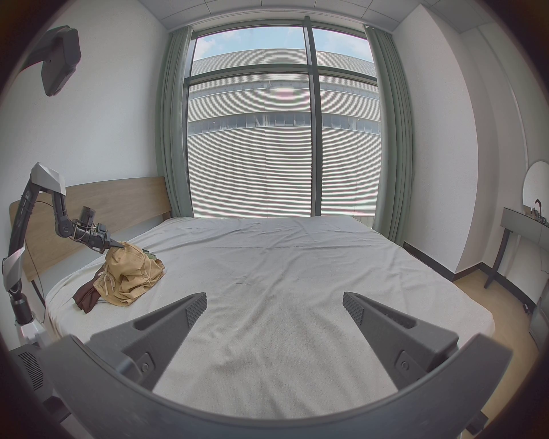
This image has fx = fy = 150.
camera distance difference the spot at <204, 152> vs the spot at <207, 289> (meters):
0.96
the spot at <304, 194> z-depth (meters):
1.59
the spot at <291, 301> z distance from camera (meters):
0.44
